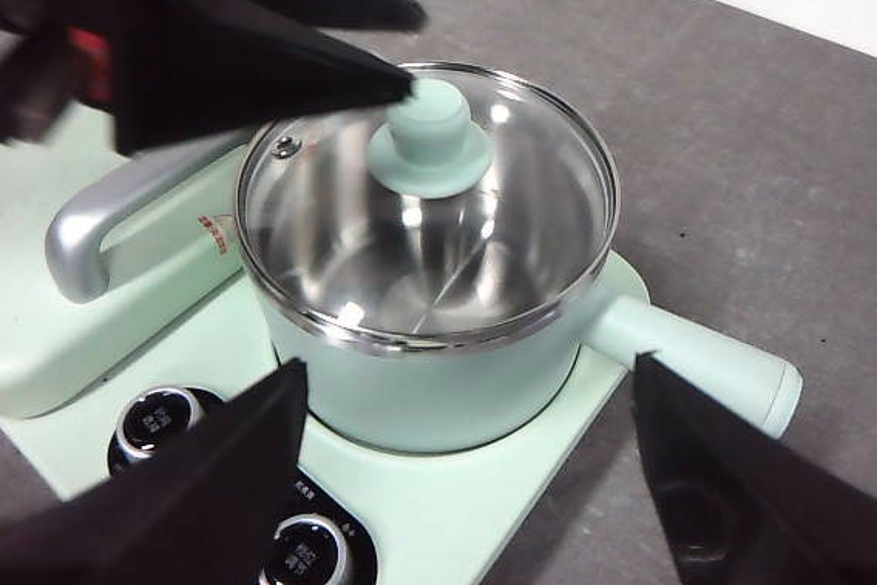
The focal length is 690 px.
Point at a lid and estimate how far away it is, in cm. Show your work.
Location: (442, 182)
Endpoints: (237, 218), (616, 196)
Apparent size = √((616 − 237)² + (218 − 196)²) = 380 px
Real size ≈ 15.4 cm
Depth = focal length × real size ÷ apparent size = 690 × 15.4 ÷ 380 = 28.0 cm
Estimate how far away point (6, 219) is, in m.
0.343
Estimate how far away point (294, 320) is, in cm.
25.5
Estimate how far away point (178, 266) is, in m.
0.332
